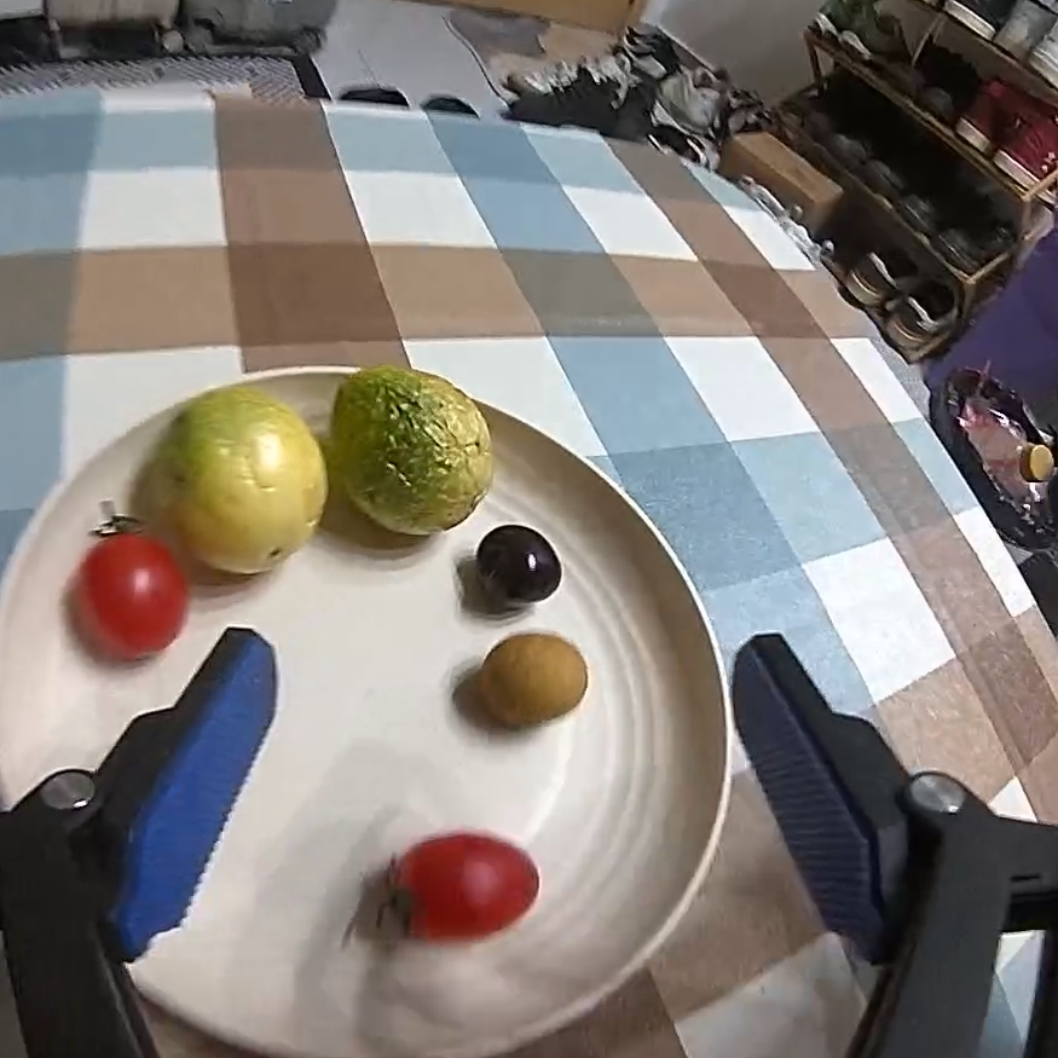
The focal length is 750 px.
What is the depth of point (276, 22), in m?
1.559
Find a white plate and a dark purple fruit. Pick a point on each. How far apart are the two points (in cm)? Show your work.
White plate: at (371, 759), depth: about 20.7 cm
Dark purple fruit: at (519, 568), depth: about 24.3 cm
Difference in the image plane: about 7.0 cm
Depth difference = 24.3 - 20.7 = 3.6 cm
Straight-line distance = sqrt(difference in the image plane^2 + depth difference^2) = sqrt(7.0^2 + 3.6^2) = 7.9 cm
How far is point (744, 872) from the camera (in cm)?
21.7
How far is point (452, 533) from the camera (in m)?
0.266
